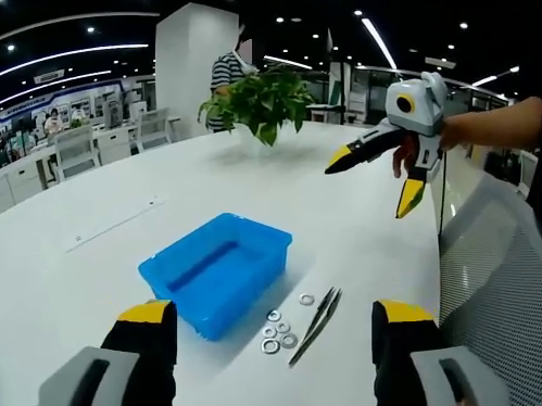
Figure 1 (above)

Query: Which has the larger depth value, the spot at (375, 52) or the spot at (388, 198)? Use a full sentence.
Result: Seen from the camera, of the spot at (375, 52) and the spot at (388, 198) the further one is the spot at (375, 52).
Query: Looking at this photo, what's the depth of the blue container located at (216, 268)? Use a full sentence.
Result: From where the picture was taken, the blue container located at (216, 268) is about 0.3 m away.
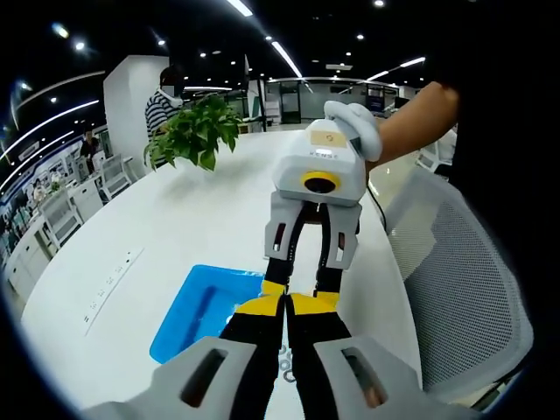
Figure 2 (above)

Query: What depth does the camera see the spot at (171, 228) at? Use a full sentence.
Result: The range from the camera to the spot at (171, 228) is 0.4 m.
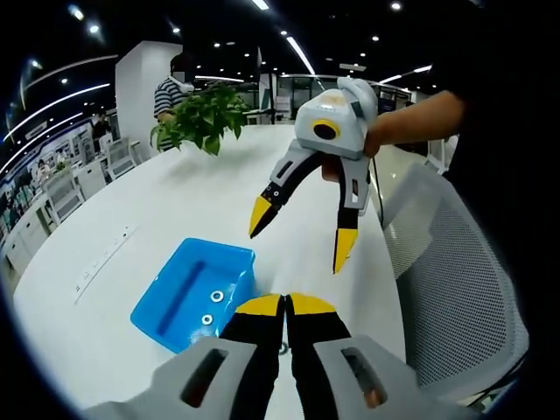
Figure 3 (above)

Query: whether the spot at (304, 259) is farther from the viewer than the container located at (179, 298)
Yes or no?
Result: Yes.
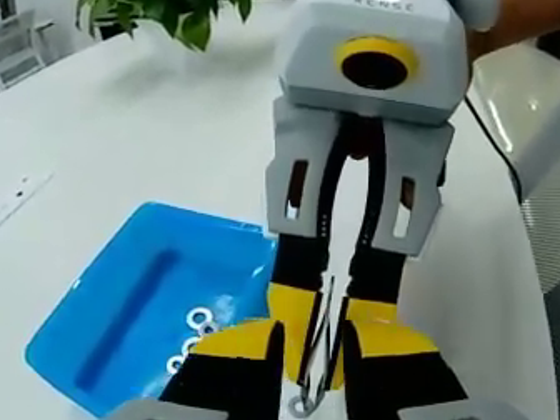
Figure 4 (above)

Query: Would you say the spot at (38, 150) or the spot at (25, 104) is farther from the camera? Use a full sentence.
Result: Seen from the camera, of the spot at (38, 150) and the spot at (25, 104) the further one is the spot at (25, 104).
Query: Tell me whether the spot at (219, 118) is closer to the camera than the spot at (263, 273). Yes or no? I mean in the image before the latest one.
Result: No.
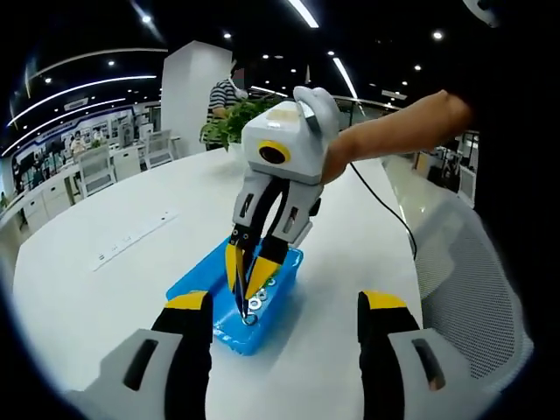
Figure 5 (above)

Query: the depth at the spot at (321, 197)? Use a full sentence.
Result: The camera is separated from the spot at (321, 197) by 0.6 m.
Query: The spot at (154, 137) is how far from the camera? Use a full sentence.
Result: Along the camera's viewing axis, the spot at (154, 137) is 2.0 m out.
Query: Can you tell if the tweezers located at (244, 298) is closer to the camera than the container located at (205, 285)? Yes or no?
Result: Yes.
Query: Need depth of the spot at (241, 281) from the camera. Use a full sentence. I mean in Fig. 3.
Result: Along the camera's viewing axis, the spot at (241, 281) is 0.2 m out.
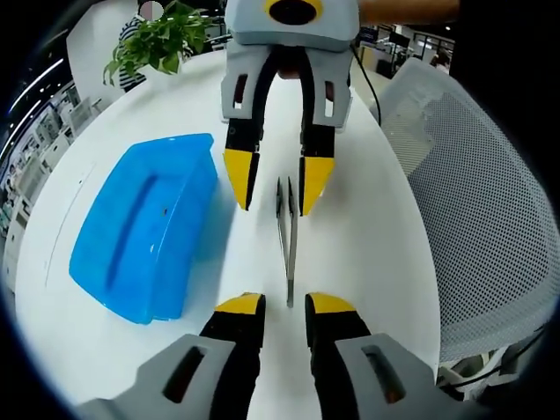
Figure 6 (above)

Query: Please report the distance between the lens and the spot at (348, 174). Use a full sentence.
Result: The z-distance from the camera to the spot at (348, 174) is 0.2 m.
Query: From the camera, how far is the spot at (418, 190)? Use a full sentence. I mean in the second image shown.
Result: Relative to the camera, the spot at (418, 190) sits at a depth of 0.3 m.
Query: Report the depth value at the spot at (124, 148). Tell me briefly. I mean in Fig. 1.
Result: The depth of the spot at (124, 148) is 2.2 m.
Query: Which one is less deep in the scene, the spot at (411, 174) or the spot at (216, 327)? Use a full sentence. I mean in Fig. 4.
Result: Between the spot at (411, 174) and the spot at (216, 327), the one more in the foreground is the spot at (411, 174).
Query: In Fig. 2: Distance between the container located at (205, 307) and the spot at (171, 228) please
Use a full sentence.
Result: Measured in 3D, the distance from the container located at (205, 307) to the spot at (171, 228) is 0.3 m.
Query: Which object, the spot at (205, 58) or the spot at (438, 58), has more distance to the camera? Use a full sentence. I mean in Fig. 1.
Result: Between the spot at (205, 58) and the spot at (438, 58), the object deeper in the scene is the spot at (438, 58).
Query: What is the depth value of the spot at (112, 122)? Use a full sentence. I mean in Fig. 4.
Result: The spot at (112, 122) lies at roughly 0.5 m from the camera.
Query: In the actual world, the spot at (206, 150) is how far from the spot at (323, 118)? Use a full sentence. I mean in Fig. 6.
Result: The segment joining the spot at (206, 150) and the spot at (323, 118) has a length of 0.1 m.
